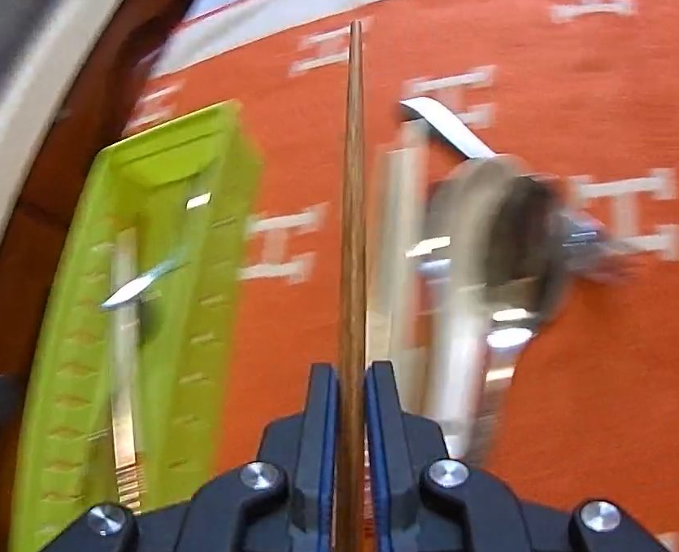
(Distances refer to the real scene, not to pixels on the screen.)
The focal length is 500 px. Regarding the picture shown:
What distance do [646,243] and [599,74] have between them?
0.10m

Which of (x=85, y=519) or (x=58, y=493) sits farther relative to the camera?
(x=58, y=493)

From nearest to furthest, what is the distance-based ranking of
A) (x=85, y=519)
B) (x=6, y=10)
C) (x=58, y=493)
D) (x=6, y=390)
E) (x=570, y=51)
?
(x=85, y=519)
(x=6, y=390)
(x=570, y=51)
(x=58, y=493)
(x=6, y=10)

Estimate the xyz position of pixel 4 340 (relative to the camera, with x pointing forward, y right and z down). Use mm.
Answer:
(352, -285, 59)

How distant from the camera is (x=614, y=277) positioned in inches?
7.02

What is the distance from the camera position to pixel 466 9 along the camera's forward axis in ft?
0.89

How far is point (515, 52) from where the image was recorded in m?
0.24

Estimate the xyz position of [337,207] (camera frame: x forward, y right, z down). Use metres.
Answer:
(0.257, -0.001, -0.036)

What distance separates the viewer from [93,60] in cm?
42.5

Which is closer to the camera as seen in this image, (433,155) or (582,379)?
(582,379)

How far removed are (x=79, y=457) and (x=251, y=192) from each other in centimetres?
19.7

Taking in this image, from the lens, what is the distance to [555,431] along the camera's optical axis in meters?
0.17

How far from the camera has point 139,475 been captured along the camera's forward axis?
0.810 feet

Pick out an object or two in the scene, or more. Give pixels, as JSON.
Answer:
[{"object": "brown wooden chopstick", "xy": [352, 216]}]

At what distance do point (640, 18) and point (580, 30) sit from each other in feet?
0.12

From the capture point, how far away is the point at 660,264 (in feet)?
0.56

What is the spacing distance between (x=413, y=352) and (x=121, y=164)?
0.793 feet

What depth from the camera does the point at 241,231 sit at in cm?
27.0
